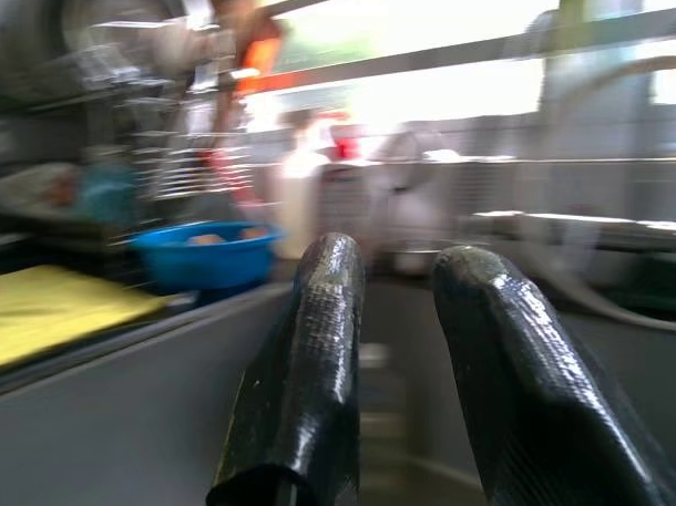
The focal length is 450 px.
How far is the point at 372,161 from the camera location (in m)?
0.525

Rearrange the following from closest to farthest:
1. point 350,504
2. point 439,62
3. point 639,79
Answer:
point 350,504, point 639,79, point 439,62

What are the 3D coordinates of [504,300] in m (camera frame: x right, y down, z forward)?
(0.026, 0.007, 0.068)

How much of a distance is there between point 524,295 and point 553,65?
0.428 m

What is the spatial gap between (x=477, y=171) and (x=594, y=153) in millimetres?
110

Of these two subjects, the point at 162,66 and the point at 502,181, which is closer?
the point at 502,181

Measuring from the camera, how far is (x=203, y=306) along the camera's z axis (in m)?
0.407

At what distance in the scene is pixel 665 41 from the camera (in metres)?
0.381

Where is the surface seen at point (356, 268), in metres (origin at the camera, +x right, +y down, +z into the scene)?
(0.004, 0.003, 0.086)

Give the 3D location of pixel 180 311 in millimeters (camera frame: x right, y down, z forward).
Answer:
(-140, 52, 392)

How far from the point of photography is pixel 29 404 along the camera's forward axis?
288mm

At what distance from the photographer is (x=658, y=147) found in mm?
384

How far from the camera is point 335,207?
20.59 inches

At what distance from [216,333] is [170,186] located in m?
0.266

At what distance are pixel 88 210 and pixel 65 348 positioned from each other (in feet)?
1.000

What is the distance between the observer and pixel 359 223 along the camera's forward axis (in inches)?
20.59

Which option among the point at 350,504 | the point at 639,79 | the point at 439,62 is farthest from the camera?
the point at 439,62

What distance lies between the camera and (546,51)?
1.372 feet

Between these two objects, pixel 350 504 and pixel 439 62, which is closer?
pixel 350 504

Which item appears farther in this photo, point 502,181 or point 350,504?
point 502,181

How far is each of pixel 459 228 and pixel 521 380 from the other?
0.452 metres

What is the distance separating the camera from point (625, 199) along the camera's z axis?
0.396 m

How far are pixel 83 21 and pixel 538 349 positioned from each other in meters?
0.689
